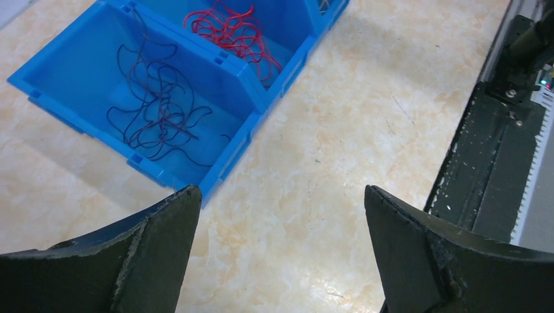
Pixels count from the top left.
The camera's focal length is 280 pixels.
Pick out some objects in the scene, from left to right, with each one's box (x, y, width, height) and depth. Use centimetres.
- blue plastic bin: [8, 2, 254, 196]; 39.3 cm
- black cable: [106, 10, 107, 157]; 41.2 cm
- blue plastic bin: [126, 0, 222, 110]; 43.1 cm
- red cable: [183, 0, 99, 82]; 46.6 cm

